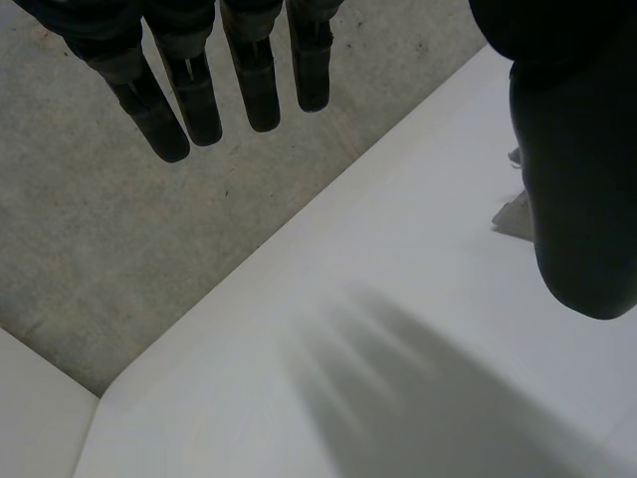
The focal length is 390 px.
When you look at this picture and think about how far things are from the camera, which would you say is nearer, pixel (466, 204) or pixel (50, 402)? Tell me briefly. Should be pixel (466, 204).
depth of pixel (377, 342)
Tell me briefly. 26.7 centimetres from the camera.
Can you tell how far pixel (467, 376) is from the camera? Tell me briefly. Around 20.0 centimetres.
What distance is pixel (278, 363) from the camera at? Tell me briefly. The depth is 32.7 centimetres.
